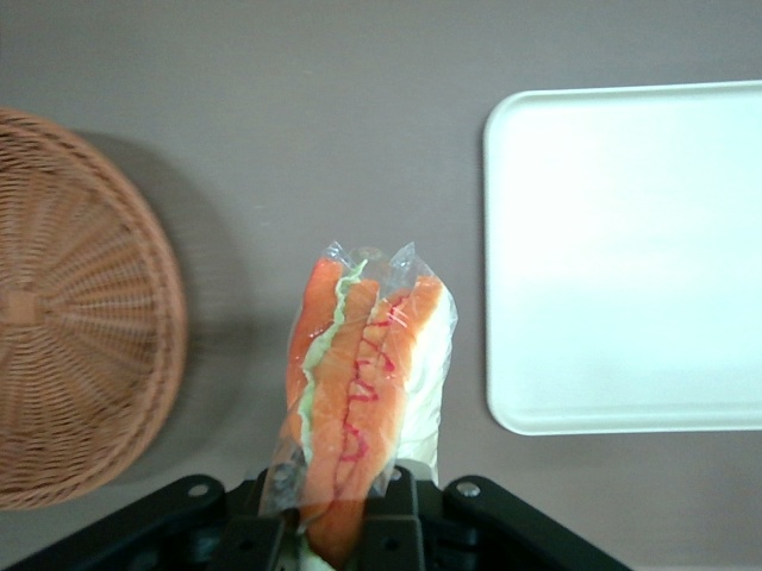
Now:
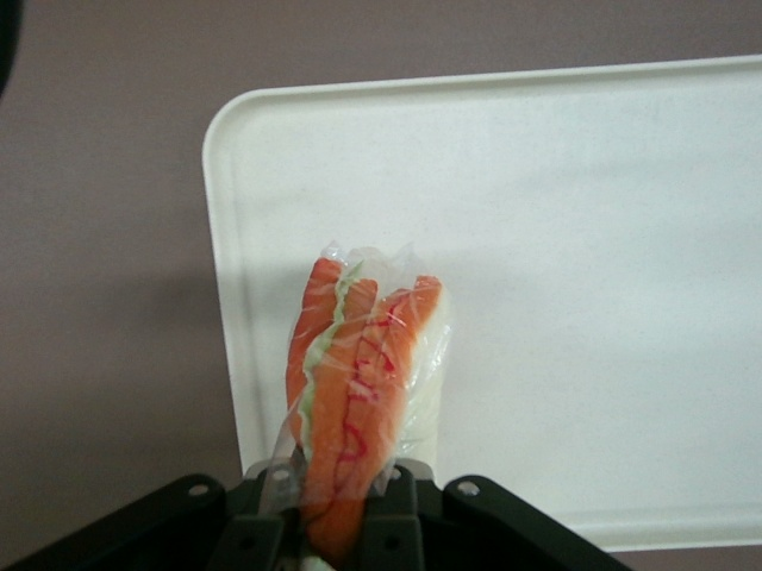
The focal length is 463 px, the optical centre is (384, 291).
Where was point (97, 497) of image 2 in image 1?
hidden
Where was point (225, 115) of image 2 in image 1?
[503, 107]
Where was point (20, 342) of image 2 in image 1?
hidden
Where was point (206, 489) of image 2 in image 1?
on the gripper
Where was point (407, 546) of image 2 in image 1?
on the gripper
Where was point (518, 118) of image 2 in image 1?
[698, 115]
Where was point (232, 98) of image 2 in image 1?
[502, 96]
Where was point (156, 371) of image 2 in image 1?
hidden
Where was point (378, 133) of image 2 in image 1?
[600, 123]
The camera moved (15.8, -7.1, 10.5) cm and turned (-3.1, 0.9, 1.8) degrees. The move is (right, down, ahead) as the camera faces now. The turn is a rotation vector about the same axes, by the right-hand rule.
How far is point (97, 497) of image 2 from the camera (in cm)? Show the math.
In image 1: hidden, so can't triangulate
Depth by eye ≈ 27.9 cm
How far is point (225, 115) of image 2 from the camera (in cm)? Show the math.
In image 1: (503, 107)
Lens distortion: small
Corrected for the turn = (503, 107) rotated by (3.1, -0.9, -1.8) degrees = (492, 74)
Parallax in x = 492 - 225 = 267 px
Pixels from centre = 492 - 384 = 108 px
Depth = (focal length · move right - pixels from centre · move ahead) / parallax = (463 · 15.8 - 108 · 10.5) / 267 = (7315.4 - 1134) / 267 = 6181.4 / 267 = 23.2 cm
